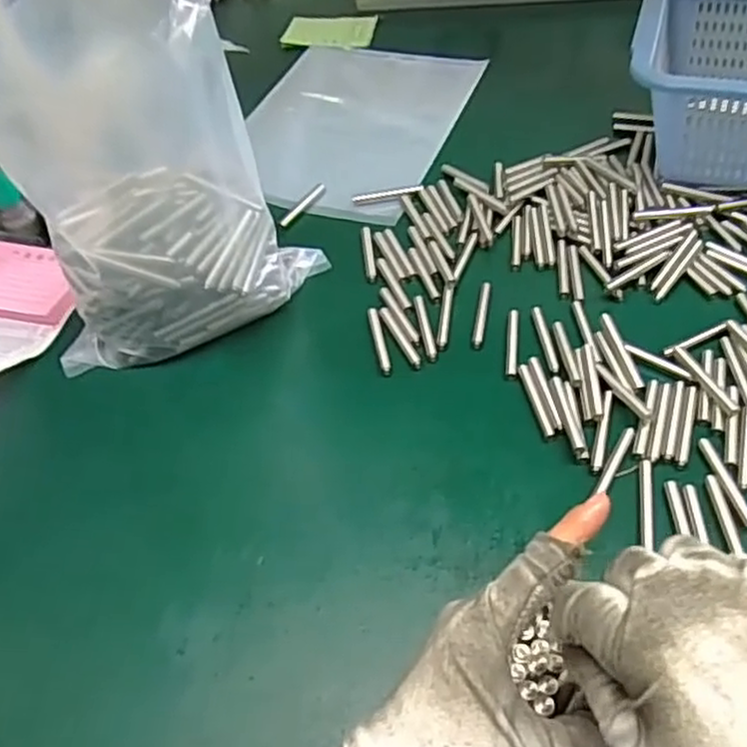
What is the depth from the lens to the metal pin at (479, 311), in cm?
49.5
